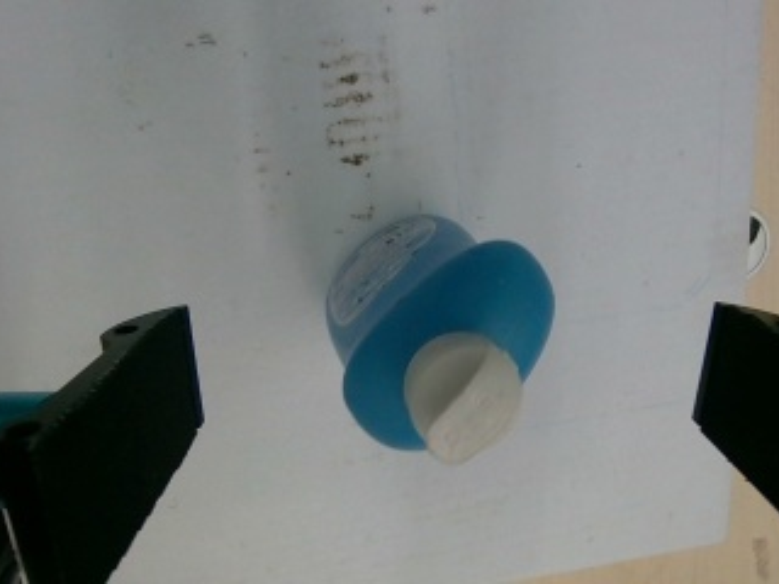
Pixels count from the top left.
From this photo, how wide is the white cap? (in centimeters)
Probably around 3.2 cm.
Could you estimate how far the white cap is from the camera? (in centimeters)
Depth: 13.7 cm.
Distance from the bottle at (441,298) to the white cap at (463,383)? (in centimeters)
That's roughly 3.7 cm.
